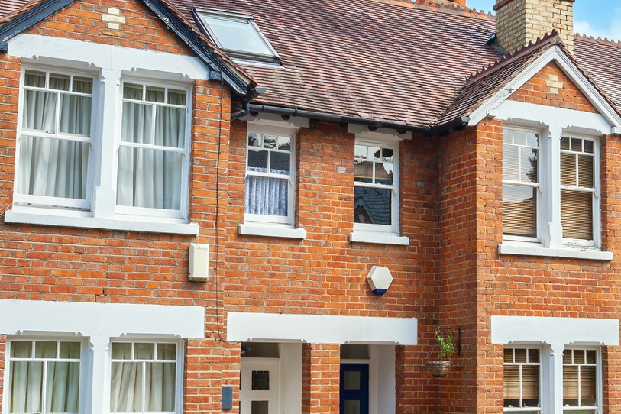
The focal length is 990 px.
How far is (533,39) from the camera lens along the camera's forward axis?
56.7 ft

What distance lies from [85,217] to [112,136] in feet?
3.48

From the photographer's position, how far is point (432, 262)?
48.7 ft

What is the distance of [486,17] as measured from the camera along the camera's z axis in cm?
2022

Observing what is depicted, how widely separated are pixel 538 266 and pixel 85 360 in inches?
255

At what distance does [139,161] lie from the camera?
12.8 metres

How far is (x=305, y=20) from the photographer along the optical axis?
17.2 meters

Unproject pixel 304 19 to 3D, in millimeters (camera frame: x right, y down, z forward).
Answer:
(-99, -3240, 17198)

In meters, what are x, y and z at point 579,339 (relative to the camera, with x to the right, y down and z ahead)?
(3.96, 1.96, 14.38)

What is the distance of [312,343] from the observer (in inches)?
543

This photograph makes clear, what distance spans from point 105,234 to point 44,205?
0.81 m

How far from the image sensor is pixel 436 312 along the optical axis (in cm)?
1476

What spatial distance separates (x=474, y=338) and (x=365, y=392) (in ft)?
7.85

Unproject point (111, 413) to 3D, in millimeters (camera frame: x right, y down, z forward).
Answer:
(-2360, 2460, 12097)

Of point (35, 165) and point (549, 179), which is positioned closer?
point (35, 165)

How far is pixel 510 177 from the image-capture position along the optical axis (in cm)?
1473

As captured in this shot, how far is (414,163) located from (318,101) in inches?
73.3

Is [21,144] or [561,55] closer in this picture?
[21,144]

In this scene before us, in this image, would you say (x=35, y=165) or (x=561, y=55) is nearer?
(x=35, y=165)

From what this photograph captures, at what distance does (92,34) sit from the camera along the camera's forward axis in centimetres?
1252

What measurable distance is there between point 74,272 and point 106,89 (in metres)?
2.28
